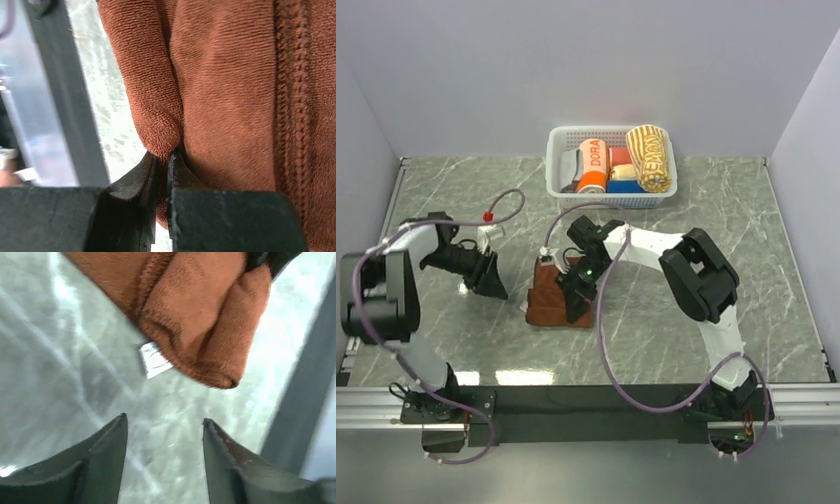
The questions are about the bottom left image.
Looking down the gripper's axis, how far ahead of the tips is the small white tag near (x=155, y=359)? Report lengths in inches. Reply in plain English.
Projected onto the approach axis, the distance from the fingertips to the small white tag near (x=155, y=359) comes to 2.7 inches.
does the gripper need to shift right to line up with the small white tag near (x=155, y=359)
nope
